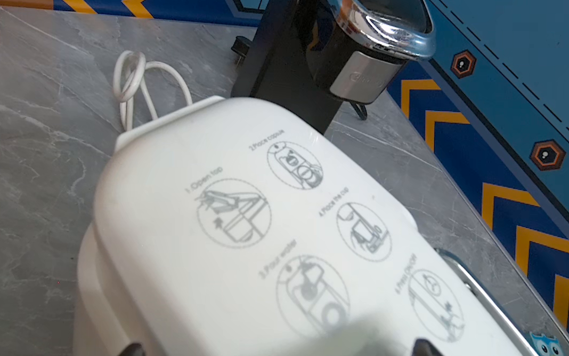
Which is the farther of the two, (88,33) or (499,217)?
(499,217)

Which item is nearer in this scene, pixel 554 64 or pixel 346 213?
pixel 346 213

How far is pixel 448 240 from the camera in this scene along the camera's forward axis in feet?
1.689

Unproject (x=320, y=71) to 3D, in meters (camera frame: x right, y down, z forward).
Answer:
(0.032, -0.090, 0.318)

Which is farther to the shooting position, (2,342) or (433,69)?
(433,69)

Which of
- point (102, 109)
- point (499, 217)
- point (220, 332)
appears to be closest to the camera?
point (220, 332)

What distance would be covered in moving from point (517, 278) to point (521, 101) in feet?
0.856

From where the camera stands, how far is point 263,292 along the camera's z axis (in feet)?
0.345

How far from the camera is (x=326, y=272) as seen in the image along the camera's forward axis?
0.114m

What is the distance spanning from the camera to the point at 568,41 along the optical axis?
0.517m

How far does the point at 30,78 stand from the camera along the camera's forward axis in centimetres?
38.6

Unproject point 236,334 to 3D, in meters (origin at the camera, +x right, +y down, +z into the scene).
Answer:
(-0.013, 0.039, 0.097)

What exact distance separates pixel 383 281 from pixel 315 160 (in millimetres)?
48

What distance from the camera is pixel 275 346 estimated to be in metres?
0.098

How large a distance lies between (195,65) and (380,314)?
46.7 centimetres

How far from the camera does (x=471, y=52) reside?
2.063 ft

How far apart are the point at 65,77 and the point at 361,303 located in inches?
16.88

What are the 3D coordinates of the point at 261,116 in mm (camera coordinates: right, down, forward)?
(-10, -24, 146)

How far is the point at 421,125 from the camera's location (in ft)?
2.392

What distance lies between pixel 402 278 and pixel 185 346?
0.232 ft

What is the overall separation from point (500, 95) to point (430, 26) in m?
0.389

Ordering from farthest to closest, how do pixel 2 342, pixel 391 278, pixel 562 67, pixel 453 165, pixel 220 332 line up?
pixel 453 165, pixel 562 67, pixel 2 342, pixel 391 278, pixel 220 332

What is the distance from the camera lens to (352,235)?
0.412 feet
